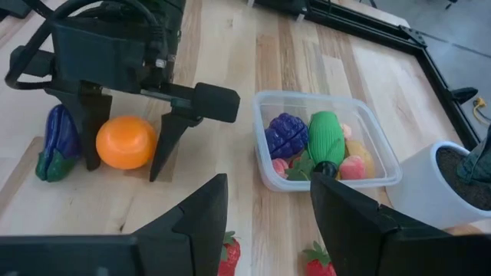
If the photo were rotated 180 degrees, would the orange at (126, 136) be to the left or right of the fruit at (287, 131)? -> right
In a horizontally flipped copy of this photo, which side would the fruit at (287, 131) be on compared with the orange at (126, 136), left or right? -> left
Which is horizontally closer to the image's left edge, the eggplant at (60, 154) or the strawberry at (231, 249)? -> the eggplant
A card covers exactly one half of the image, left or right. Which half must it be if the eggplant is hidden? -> left
